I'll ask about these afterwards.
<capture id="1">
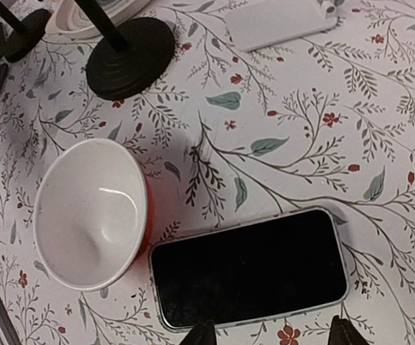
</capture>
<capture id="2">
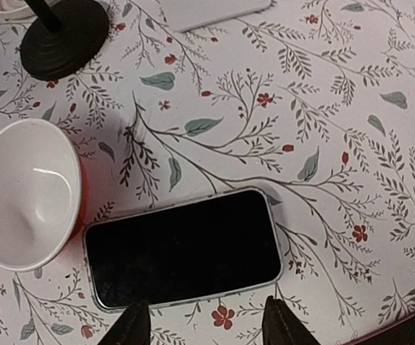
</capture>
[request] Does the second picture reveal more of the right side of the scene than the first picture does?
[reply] yes
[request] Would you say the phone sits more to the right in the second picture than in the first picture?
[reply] no
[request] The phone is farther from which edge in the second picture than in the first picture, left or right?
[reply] right
